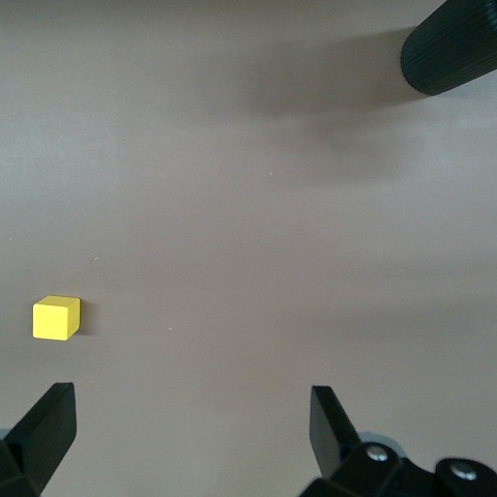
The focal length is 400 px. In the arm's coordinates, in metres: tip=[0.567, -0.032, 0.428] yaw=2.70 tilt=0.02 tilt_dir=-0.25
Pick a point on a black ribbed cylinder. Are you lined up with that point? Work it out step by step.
Black ribbed cylinder: at (470, 38)
Going straight down, the gripper lands at: (219, 255)
Error right in the image: about 0.252 m
Error up in the image: about 0.235 m
Image right, in the arm's axes = (cos(yaw), sin(yaw)) = (cos(2.70), sin(2.70)) = (-0.904, 0.427)
Image up, in the arm's axes = (-sin(yaw), cos(yaw)) = (-0.427, -0.904)
Move = error right * image right + error up * image up = 0.252 * (-0.904, 0.427) + 0.235 * (-0.427, -0.904) = (-0.328, -0.105) m
New position = tip + move = (0.567, -0.032) + (-0.328, -0.105) = (0.239, -0.137) m
Length of the move = sqrt((-0.328)^2 + (-0.105)^2) = 0.344 m
Lined up (within 0.02 m)? 0.344 >= 0.02, so no
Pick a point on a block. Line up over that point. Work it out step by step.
Block: at (56, 316)
Going straight down, the gripper lands at: (219, 255)
Error right in the image: about -0.225 m
Error up in the image: about -0.076 m
Image right, in the arm's axes = (cos(yaw), sin(yaw)) = (cos(2.70), sin(2.70)) = (-0.904, 0.427)
Image up, in the arm's axes = (-sin(yaw), cos(yaw)) = (-0.427, -0.904)
Move = error right * image right + error up * image up = -0.225 * (-0.904, 0.427) + (-0.076) * (-0.427, -0.904) = (0.236, -0.027) m
New position = tip + move = (0.567, -0.032) + (0.236, -0.027) = (0.803, -0.059) m
Length of the move = sqrt(0.236^2 + (-0.027)^2) = 0.238 m
Already lined up (within 0.02 m)? 0.238 >= 0.02, so no
